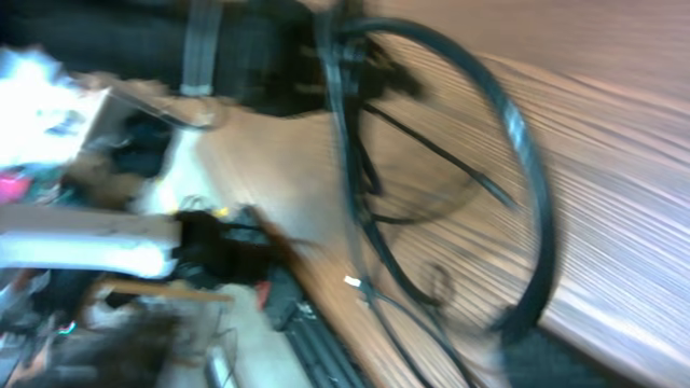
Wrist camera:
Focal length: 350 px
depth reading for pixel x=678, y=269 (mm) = 245
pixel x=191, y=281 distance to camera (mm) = 426
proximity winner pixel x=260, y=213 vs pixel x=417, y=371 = pixel x=417, y=371
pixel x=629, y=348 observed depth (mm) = 249
